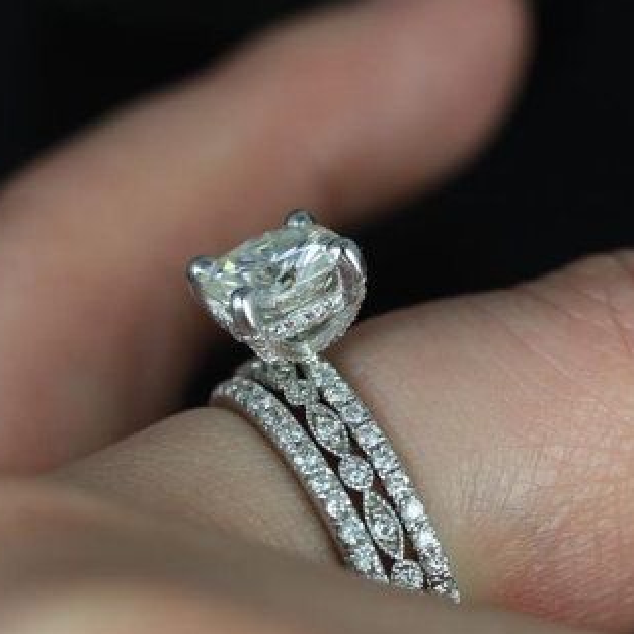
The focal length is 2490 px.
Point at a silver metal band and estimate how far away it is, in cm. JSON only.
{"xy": [345, 470], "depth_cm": 11.8}
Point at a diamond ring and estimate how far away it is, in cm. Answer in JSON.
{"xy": [314, 398], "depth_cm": 12.1}
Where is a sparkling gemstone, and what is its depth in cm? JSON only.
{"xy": [286, 290], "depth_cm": 11.9}
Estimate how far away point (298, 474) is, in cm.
11.8
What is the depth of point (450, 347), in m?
0.128
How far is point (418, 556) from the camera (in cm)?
11.6
